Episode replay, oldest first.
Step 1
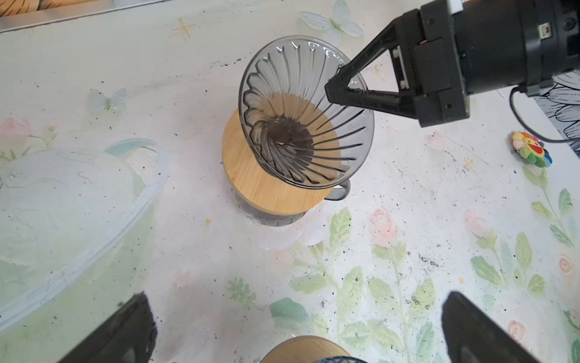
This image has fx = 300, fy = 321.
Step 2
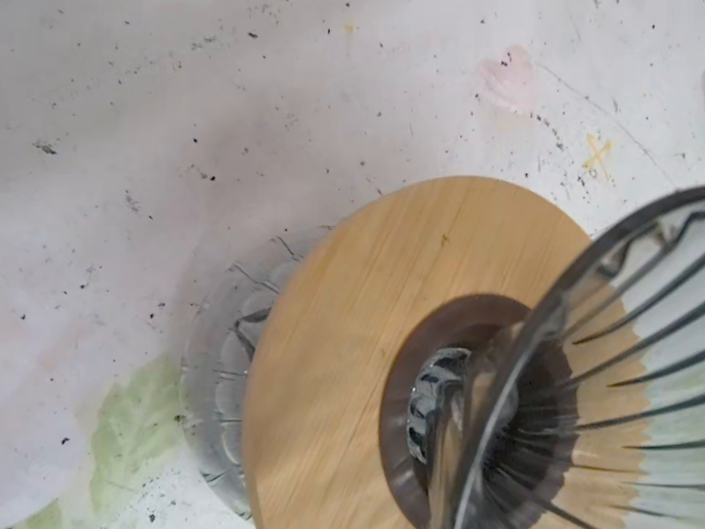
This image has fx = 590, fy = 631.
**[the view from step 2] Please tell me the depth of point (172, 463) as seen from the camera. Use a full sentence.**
The range from the camera to point (172, 463) is 23 centimetres.

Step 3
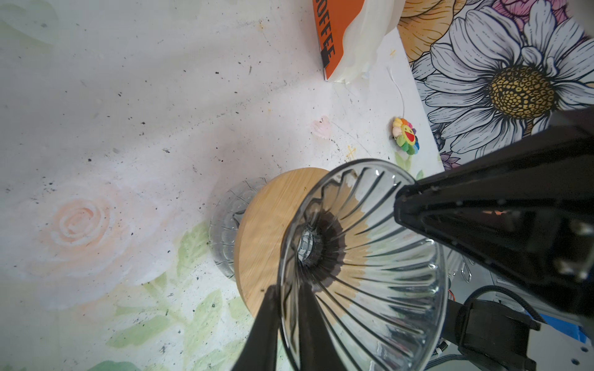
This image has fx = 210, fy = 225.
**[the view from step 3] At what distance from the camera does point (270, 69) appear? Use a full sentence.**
Seen from the camera, point (270, 69) lies at a depth of 27 centimetres.

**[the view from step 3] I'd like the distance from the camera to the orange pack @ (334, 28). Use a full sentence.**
Relative to the camera, the orange pack @ (334, 28) sits at a depth of 28 centimetres.

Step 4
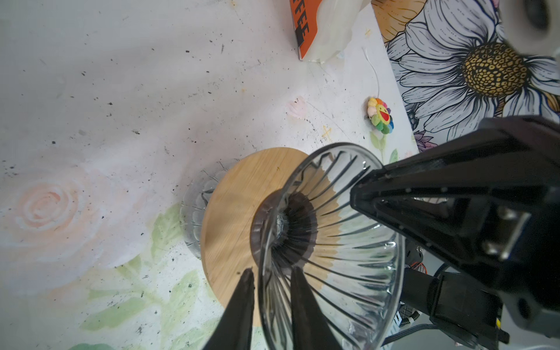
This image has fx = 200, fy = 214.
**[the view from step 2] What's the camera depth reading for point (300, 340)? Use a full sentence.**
Point (300, 340) lies at roughly 13 centimetres from the camera.

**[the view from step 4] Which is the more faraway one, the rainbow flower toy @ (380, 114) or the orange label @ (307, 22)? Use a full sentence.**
Measured from the camera, the farther of the rainbow flower toy @ (380, 114) and the orange label @ (307, 22) is the rainbow flower toy.

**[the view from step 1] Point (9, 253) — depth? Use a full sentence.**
Judging by eye, point (9, 253) is 31 centimetres from the camera.

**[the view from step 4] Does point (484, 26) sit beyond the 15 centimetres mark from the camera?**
yes

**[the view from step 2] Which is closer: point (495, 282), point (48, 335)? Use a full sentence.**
Between point (495, 282) and point (48, 335), the one more in the foreground is point (495, 282).

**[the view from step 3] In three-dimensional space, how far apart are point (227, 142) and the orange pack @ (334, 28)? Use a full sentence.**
The vector from point (227, 142) to the orange pack @ (334, 28) has a length of 20 centimetres.

